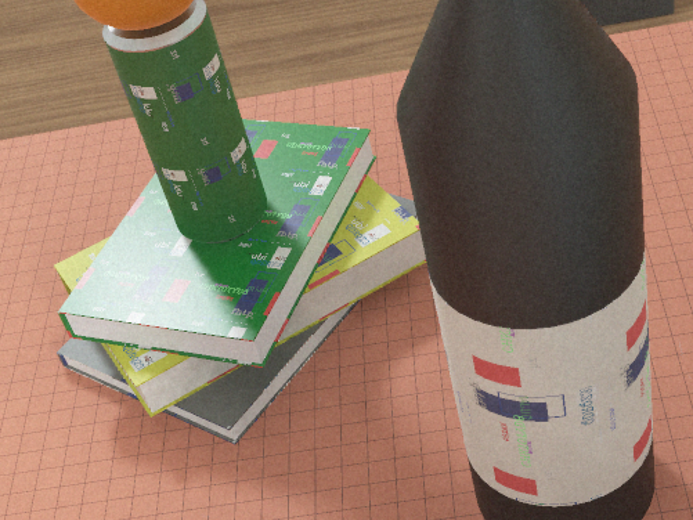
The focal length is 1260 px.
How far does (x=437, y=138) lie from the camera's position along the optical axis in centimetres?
44.0

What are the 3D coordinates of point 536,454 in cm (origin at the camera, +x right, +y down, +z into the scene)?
(8.1, 8.3, 53.4)

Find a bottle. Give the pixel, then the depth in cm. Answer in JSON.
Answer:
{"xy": [534, 237], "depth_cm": 44.9}

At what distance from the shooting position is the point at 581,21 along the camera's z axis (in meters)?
0.430

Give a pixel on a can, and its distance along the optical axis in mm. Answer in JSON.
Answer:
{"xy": [191, 125], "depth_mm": 648}

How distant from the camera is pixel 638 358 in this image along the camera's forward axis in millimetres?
520

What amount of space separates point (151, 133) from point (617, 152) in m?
0.291

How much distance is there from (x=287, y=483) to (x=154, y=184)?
0.210 metres

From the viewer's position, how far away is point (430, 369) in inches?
27.02

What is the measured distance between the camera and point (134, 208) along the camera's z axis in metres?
0.744

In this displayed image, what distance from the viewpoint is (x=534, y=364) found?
49.4 cm

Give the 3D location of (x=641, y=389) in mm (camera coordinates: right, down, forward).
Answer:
(126, 55, 534)

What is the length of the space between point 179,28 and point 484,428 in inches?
9.63

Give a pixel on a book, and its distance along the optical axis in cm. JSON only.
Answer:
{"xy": [228, 278], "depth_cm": 68.2}

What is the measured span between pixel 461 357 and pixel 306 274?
0.196 meters

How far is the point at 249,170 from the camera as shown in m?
0.688

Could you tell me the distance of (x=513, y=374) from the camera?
501 millimetres
